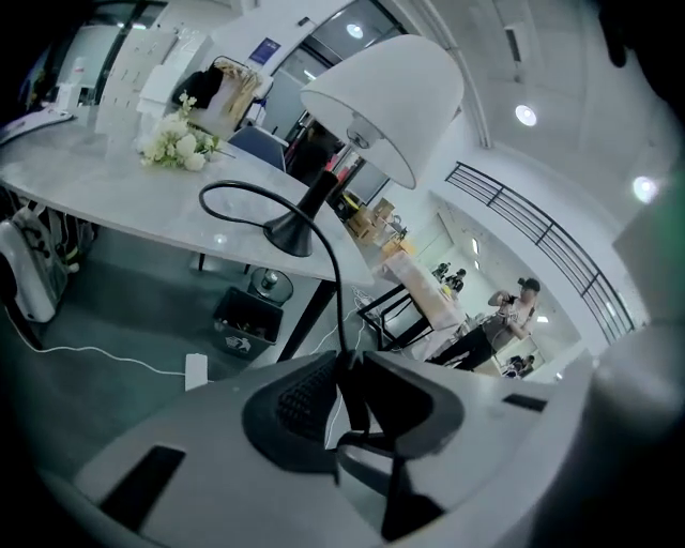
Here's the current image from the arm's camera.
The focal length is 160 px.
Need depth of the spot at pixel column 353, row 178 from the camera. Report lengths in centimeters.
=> The camera is 351.0 cm from the spot at pixel column 353, row 178.
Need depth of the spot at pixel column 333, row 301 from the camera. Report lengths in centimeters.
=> The camera is 148.1 cm from the spot at pixel column 333, row 301.
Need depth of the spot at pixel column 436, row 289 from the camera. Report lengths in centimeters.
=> The camera is 106.8 cm from the spot at pixel column 436, row 289.
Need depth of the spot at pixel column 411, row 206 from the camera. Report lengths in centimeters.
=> The camera is 417.9 cm from the spot at pixel column 411, row 206.
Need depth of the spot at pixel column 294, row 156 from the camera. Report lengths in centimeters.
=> The camera is 203.8 cm from the spot at pixel column 294, row 156.
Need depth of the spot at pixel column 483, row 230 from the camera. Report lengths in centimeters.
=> The camera is 326.3 cm from the spot at pixel column 483, row 230.
